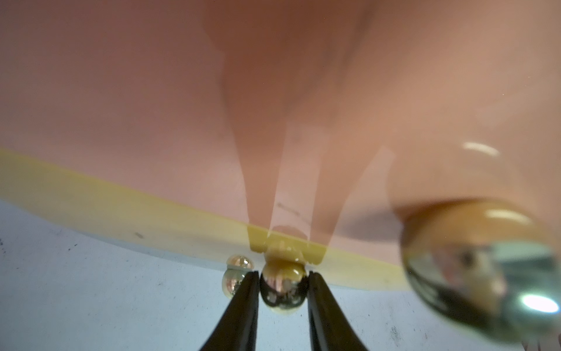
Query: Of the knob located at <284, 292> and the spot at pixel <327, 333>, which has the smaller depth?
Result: The spot at pixel <327, 333>.
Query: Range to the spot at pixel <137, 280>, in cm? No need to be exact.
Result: 17 cm.
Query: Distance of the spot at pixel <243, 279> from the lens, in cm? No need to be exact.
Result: 9 cm.
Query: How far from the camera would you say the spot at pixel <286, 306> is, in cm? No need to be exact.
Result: 9 cm.
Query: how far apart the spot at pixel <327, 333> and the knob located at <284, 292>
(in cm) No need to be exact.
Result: 3 cm.
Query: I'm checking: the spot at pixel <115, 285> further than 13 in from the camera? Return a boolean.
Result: False
